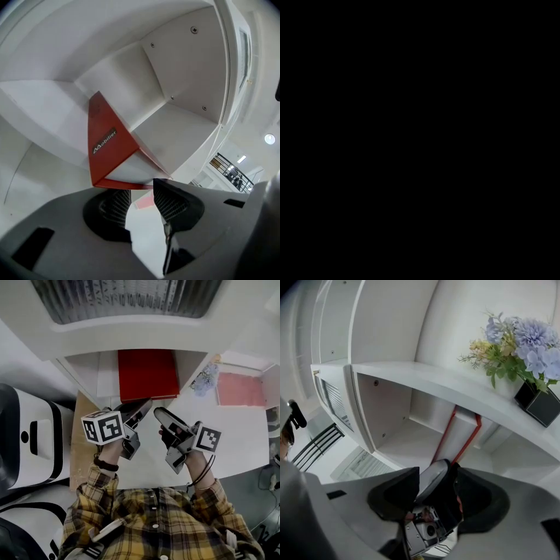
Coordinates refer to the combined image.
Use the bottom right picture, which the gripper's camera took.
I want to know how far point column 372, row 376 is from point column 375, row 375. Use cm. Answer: About 6.9 centimetres, straight-line.
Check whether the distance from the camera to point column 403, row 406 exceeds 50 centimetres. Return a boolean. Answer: false
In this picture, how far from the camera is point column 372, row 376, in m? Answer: 0.176 metres or so.
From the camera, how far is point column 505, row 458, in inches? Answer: Roughly 9.4 inches from the viewpoint.
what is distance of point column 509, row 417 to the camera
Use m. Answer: Close to 0.063 metres.
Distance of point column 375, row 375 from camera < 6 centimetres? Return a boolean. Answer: false
